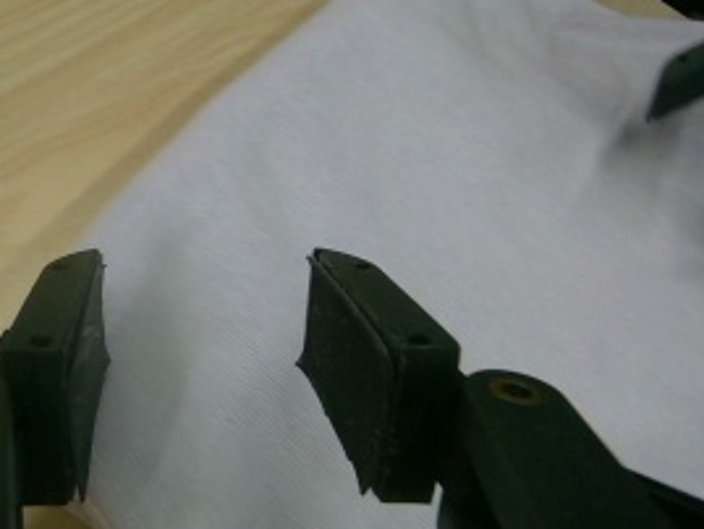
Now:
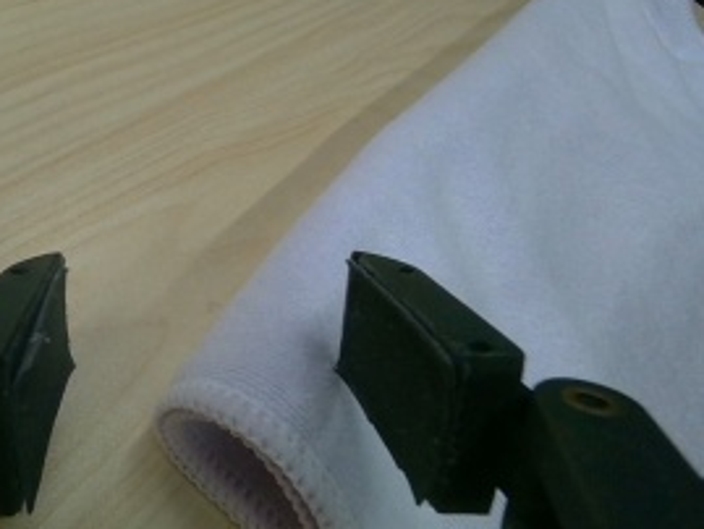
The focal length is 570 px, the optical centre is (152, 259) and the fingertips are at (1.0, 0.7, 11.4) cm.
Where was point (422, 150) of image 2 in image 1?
[242, 118]
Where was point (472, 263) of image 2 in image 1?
[297, 226]
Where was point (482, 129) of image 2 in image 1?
[309, 90]
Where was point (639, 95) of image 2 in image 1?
[484, 32]
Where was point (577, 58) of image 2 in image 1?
[420, 4]
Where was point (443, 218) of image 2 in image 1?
[264, 181]
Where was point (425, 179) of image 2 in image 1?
[244, 146]
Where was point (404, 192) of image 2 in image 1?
[223, 161]
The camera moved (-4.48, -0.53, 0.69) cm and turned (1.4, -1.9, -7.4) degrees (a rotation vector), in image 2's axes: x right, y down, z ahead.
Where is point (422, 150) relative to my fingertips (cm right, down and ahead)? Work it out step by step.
Same point in image 1: (242, 118)
Lens distortion: small
Corrected for the turn = (242, 118) rotated by (-1.4, 1.9, 7.4) degrees = (277, 146)
Shift in x = 277 − 422 = -145 px
Pixels from centre = 277 − 152 = 125 px
Depth = (focal length × move right − pixels from centre × move ahead) / shift = (570 × (-4.48) − 125 × 0.69) / (-145) = (-2553.6 − 86.25) / (-145) = -2639.85 / (-145) = 18.2 cm
Right of the camera = (x − centre x) × depth / focal length = (422 − 152) × 18.2 / 570 = 8.6 cm
Down from the camera = (y − centre y) × depth / focal length = (150 − 259) × 18.2 / 570 = -3.5 cm
From the fingertips = (right, down, depth) − fingertips = (8.6, -3.5, 18.2) − (1.0, 0.7, 11.4) = (7.6, -4.2, 6.8) cm
Between the fingers? no
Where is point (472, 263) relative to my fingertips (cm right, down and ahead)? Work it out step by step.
Same point in image 1: (297, 226)
Lens distortion: small
Corrected for the turn = (297, 226) rotated by (-1.4, 1.9, 7.4) degrees = (319, 260)
Shift in x = 319 − 472 = -153 px
Pixels from centre = 319 − 152 = 167 px
Depth = (focal length × move right − pixels from centre × move ahead) / shift = (570 × (-4.48) − 167 × 0.69) / (-153) = (-2553.6 − 115.23) / (-153) = -2668.83 / (-153) = 17.4 cm
Right of the camera = (x − centre x) × depth / focal length = (472 − 152) × 17.4 / 570 = 9.8 cm
Down from the camera = (y − centre y) × depth / focal length = (263 − 259) × 17.4 / 570 = 0.1 cm
From the fingertips = (right, down, depth) − fingertips = (9.8, 0.1, 17.4) − (1.0, 0.7, 11.4) = (8.8, -0.6, 6.0) cm
Between the fingers? no
